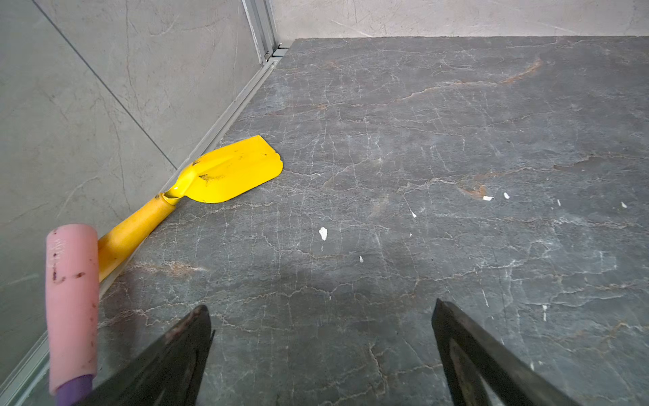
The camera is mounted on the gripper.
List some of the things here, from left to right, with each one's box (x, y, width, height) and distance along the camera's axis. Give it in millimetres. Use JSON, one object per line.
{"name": "pink purple handle", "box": [45, 224, 54, 171], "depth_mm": 139}
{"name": "yellow toy shovel", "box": [98, 136, 185, 146], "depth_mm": 197}

